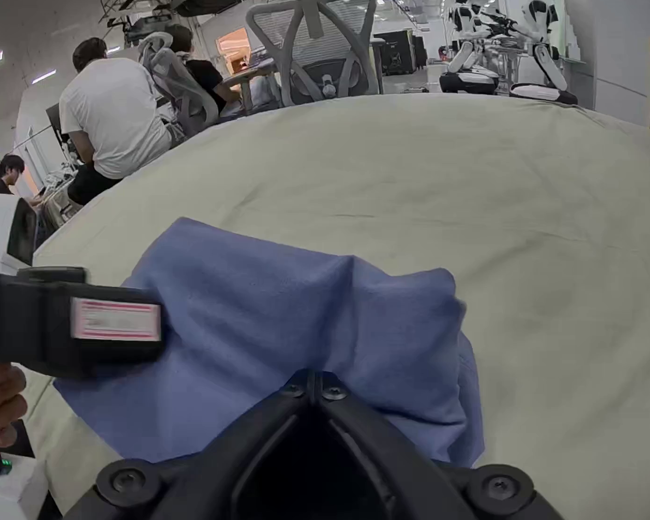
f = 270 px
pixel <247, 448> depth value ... 5.9 centimetres.
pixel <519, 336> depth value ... 12.5 centimetres.
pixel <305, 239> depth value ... 23.6 centimetres.
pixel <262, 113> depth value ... 102.6 centimetres.
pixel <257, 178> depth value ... 38.4 centimetres.
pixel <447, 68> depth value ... 258.2 centimetres.
